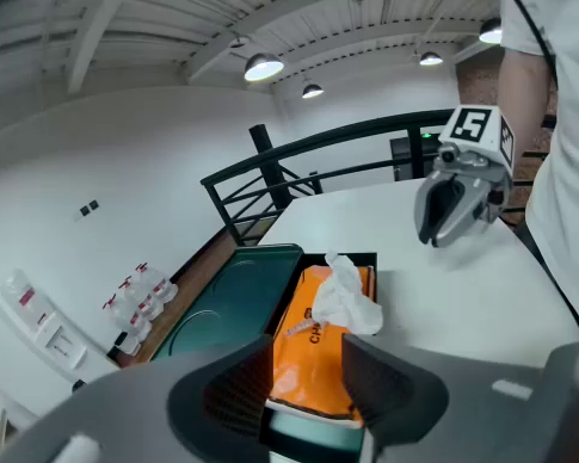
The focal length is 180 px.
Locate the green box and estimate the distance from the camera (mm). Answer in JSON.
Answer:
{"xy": [223, 301], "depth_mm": 230}

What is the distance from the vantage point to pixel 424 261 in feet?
0.796

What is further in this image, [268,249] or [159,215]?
[159,215]

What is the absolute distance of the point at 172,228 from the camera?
221.8 centimetres

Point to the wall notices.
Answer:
(59,343)

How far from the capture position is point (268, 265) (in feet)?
0.861

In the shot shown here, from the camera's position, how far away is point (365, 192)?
54.3 cm

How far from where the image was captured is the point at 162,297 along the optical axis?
5.951 feet

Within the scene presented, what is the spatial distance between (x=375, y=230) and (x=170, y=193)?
2.641m

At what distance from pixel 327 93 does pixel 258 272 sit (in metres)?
5.110

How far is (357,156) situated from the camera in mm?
3645

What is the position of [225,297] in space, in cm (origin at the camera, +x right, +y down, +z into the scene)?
(-9.1, 9.1, 23.5)

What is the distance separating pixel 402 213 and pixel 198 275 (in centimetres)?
238.4

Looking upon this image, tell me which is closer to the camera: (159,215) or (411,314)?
(411,314)

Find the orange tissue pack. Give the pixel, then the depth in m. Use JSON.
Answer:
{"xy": [313, 343], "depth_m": 0.138}

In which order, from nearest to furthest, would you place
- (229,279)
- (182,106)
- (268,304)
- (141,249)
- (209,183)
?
(268,304), (229,279), (209,183), (141,249), (182,106)

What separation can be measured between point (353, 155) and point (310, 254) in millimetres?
4052

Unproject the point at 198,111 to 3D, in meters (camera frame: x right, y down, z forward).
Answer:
(-1.532, -2.010, 2.605)

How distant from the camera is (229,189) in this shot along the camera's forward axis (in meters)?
2.977

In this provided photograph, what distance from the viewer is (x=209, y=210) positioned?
9.099ft
